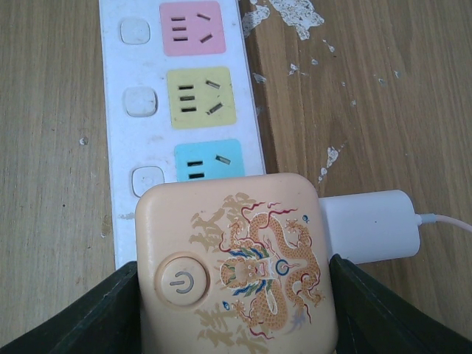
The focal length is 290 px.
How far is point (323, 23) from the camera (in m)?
0.21
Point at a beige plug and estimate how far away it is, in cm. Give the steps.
Pixel: (236, 266)
Edge pixels: (138, 272), (327, 262)
Span in pixels = √((327 - 138)² + (272 - 262)²) = 189 px
True span ≈ 5.4 cm
Distance from the camera = focal length · true span / span in pixels = 290 · 5.4 / 189 = 8.3 cm
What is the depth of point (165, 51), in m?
0.15
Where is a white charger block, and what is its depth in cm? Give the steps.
Pixel: (372, 225)
Edge pixels: (366, 193), (375, 261)
Span in pixels = √((375 - 366)² + (261 - 193)²) = 69 px
True span ≈ 2.5 cm
Distance from the camera = focal length · true span / span in pixels = 290 · 2.5 / 69 = 10.5 cm
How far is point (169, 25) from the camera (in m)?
0.16
